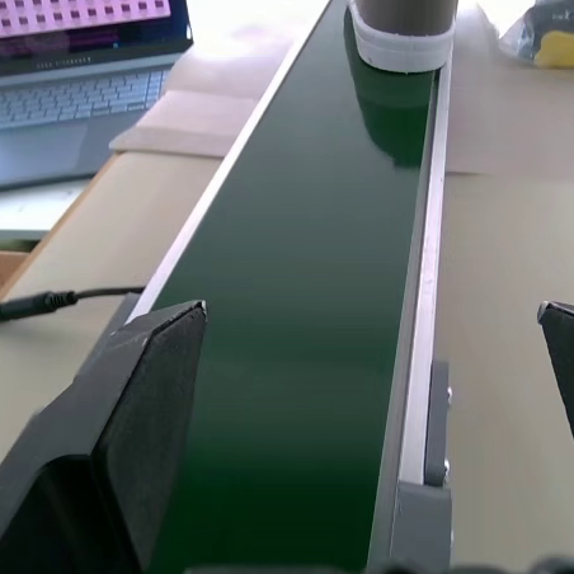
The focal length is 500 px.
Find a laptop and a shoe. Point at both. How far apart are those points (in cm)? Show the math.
Laptop: pixel (48, 65), depth: about 59.6 cm
Shoe: pixel (404, 24), depth: about 26.4 cm
Gap in the image plane: about 40.5 cm
Depth gap = 59.6 - 26.4 = 33.2 cm
Straight-line distance = sqrt(gap in the image plane^2 + depth gap^2) = sqrt(40.5^2 + 33.2^2) = 52.4 cm
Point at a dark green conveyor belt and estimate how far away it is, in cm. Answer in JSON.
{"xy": [310, 281], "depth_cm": 16.3}
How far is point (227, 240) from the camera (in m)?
0.179
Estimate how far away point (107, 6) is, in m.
0.592
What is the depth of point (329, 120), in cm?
23.5
